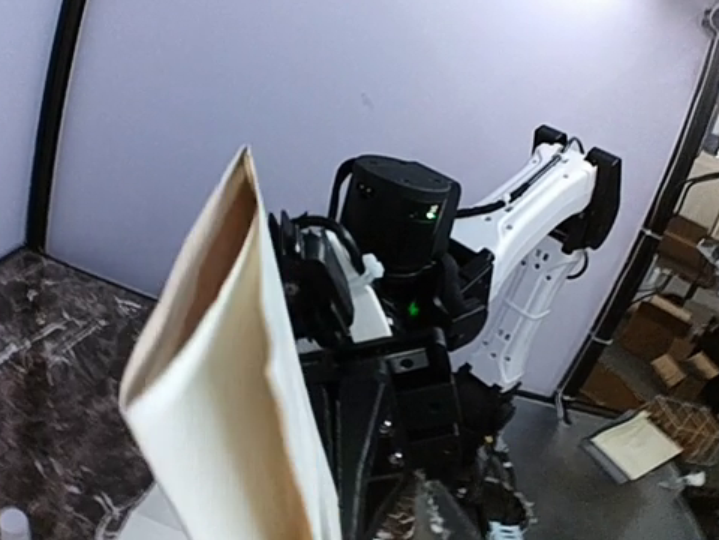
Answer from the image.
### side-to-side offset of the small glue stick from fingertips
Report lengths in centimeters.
23.3 centimeters to the left

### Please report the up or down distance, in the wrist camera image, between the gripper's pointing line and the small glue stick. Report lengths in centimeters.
22.4 centimeters down

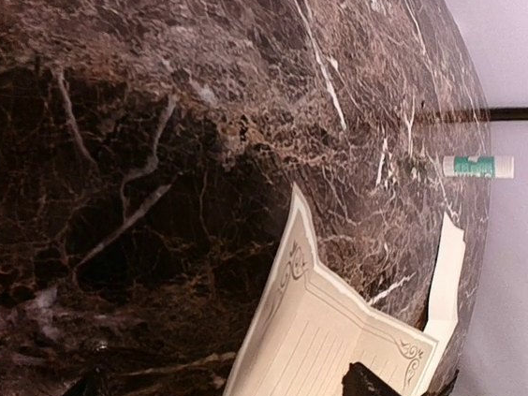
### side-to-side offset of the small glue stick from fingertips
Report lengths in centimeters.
29.5 centimeters to the right

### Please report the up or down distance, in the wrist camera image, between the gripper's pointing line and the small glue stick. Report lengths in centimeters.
3.2 centimeters up

